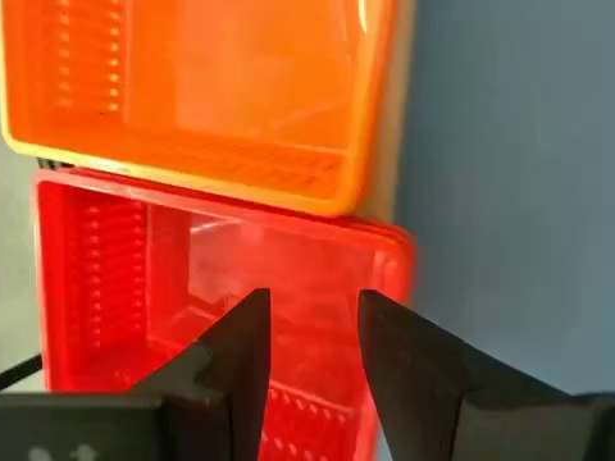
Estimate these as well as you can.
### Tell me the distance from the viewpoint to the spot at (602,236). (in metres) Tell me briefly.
0.24 m or so.

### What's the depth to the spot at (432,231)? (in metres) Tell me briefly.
Roughly 0.27 m.

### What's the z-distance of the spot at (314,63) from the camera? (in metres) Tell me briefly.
Looks like 0.24 m.

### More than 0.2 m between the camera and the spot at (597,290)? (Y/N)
Y

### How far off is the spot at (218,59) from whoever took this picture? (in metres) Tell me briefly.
Somewhere near 0.26 m.

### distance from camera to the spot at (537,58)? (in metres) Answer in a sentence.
The spot at (537,58) sits about 0.23 m away.

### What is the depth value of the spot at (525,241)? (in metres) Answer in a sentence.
The camera is 0.25 m from the spot at (525,241).

